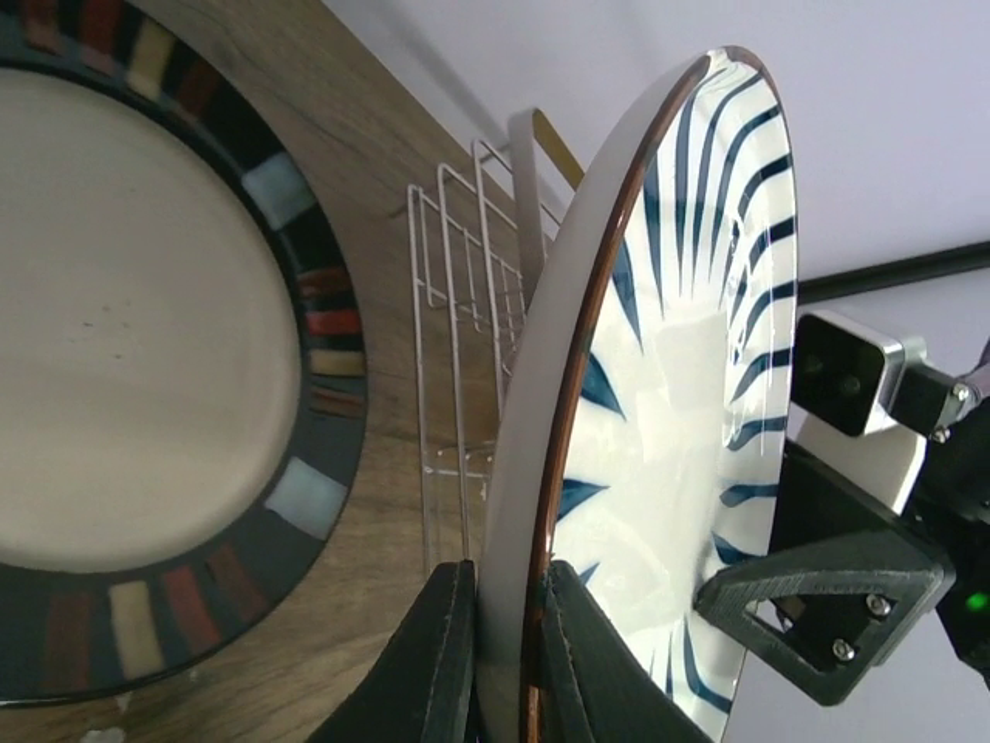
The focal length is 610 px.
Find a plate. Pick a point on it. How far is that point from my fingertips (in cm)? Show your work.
Where the fingertips would meet: at (505, 597), depth: about 9.5 cm
Plate: at (183, 390), depth: about 21.9 cm
Ahead = object depth - fingertip depth = 21.9 - 9.5 = 12.4 cm
Right of the fingertips: about -11.6 cm
Down from the fingertips: about -3.0 cm
Distance = sqrt(ahead^2 + right^2 + down^2) = sqrt(12.4^2 + (-11.6)^2 + (-3.0)^2) = 17.2 cm
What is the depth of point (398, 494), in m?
0.34
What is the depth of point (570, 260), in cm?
8.1
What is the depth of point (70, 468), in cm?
17.9
